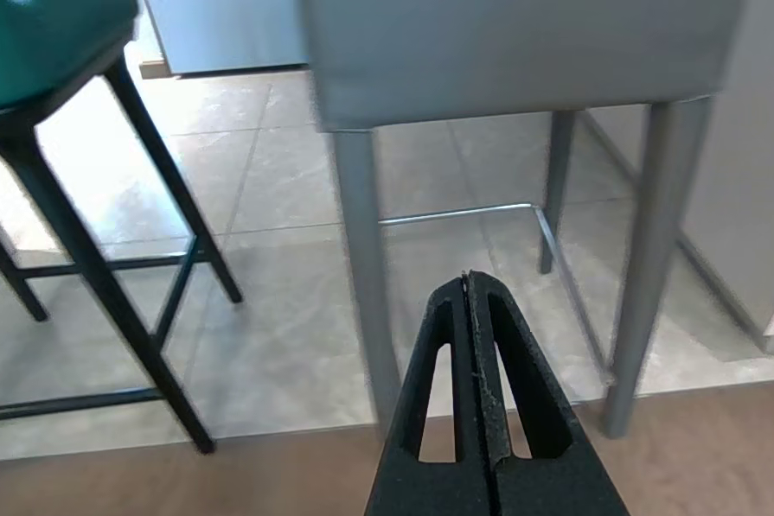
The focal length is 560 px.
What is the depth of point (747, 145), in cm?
92.7
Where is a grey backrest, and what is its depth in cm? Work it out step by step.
Pixel: (413, 59)
Endpoints: (310, 65), (724, 65)
Apparent size = 724 - 310 = 414 px
Actual size ≈ 39.0 cm
Distance = focal length × actual size / apparent size = 560 × 39.0 / 414 = 52.8 cm
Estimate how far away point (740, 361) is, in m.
1.03
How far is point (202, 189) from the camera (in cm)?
159.0
